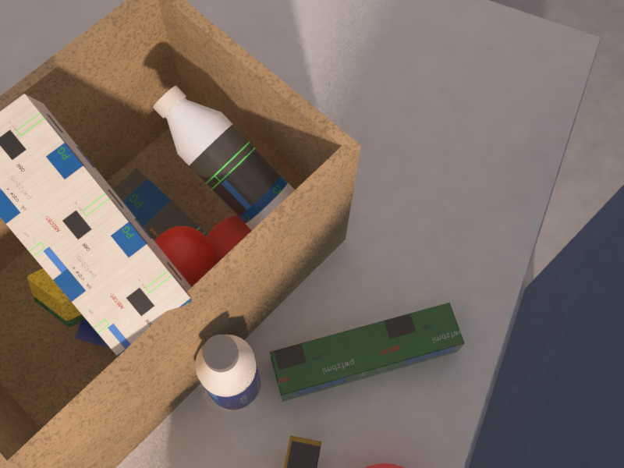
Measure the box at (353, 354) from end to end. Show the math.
True size: about 19.4 cm
Edges: (275, 377), (457, 326)
Size in the image = sqrt((457 - 275)^2 + (377 - 326)^2) = 189 px
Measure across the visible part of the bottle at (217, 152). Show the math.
True size: about 5.6 cm
Edges: (196, 173), (240, 132)
Size in the image = sqrt((240 - 196)^2 + (173 - 132)^2) = 60 px
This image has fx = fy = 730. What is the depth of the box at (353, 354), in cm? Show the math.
Depth = focal length * true size / size in the image = 730 * 19.4 / 189 = 74.9 cm
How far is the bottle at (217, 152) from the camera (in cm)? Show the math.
Depth = focal length * true size / size in the image = 730 * 5.6 / 60 = 68.1 cm
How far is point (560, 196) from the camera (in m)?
1.856
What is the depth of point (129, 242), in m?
0.564
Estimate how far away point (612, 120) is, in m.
1.943
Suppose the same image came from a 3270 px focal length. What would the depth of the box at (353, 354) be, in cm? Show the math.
Depth = focal length * true size / size in the image = 3270 * 19.4 / 189 = 335.7 cm
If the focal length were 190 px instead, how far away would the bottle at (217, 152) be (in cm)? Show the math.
Depth = focal length * true size / size in the image = 190 * 5.6 / 60 = 17.7 cm
